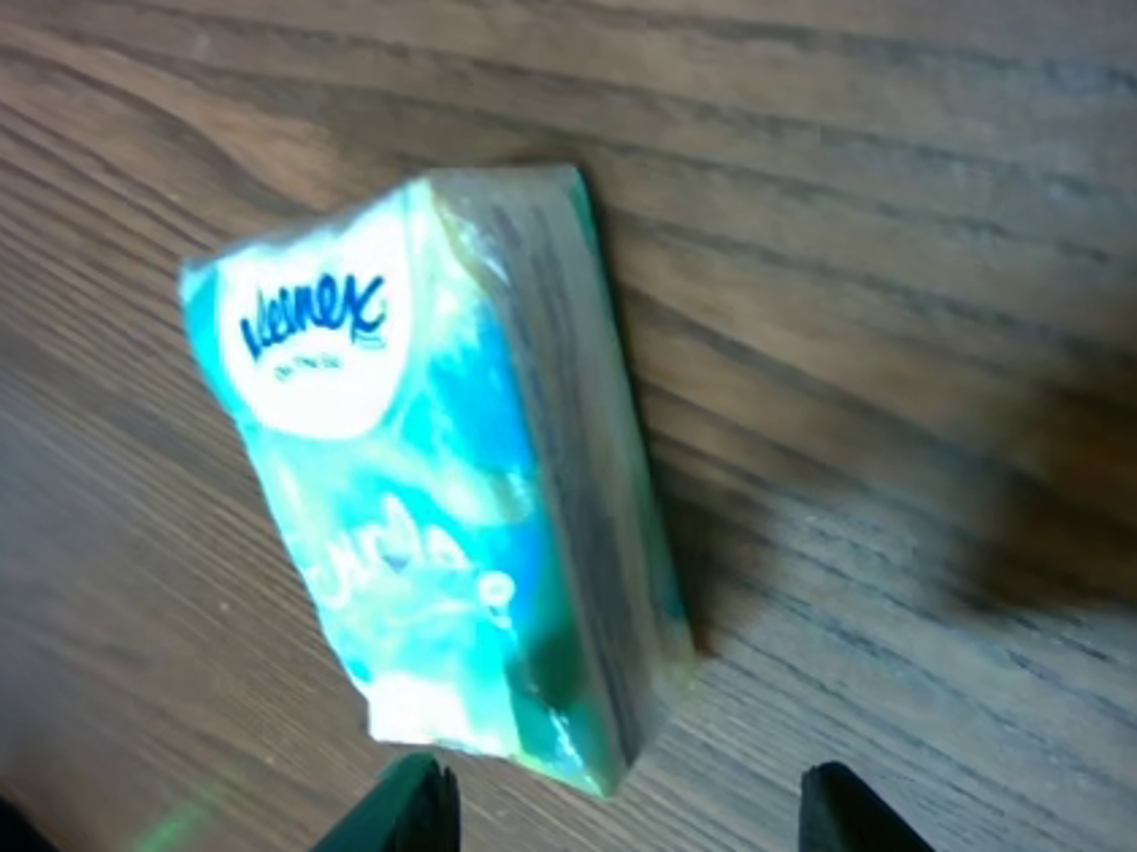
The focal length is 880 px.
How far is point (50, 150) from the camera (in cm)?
16.2
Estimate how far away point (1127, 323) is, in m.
0.082
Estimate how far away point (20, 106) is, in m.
0.162
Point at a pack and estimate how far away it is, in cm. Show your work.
Position in the image: (442, 463)
Endpoints: (373, 204), (519, 764)
Size in the image = sqrt((519 - 373)**2 + (764 - 204)**2) = 579 px
Real size ~ 6.8 cm
Depth = focal length * real size / size in the image = 880 * 6.8 / 579 = 10.3 cm
